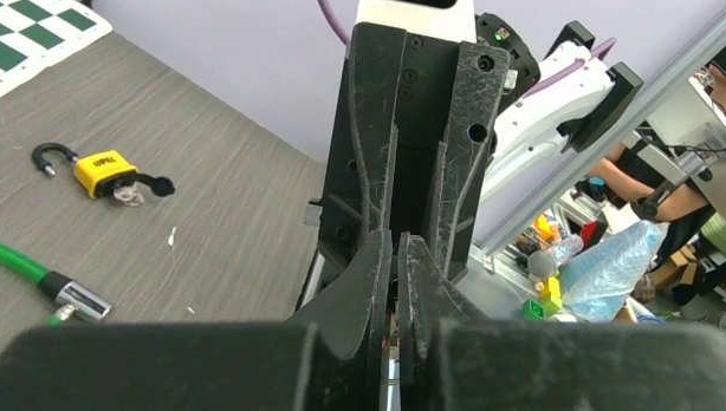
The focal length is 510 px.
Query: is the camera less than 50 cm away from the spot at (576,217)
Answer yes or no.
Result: No.
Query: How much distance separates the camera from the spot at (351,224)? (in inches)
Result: In camera coordinates, the spot at (351,224) has a depth of 8.9 in.
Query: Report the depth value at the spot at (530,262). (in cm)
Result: The spot at (530,262) sits 92.9 cm from the camera.
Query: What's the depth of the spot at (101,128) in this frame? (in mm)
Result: The spot at (101,128) lies at roughly 600 mm from the camera.
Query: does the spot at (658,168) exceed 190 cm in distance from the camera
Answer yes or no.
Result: No.
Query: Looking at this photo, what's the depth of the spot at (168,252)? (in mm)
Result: The spot at (168,252) has a depth from the camera of 539 mm.
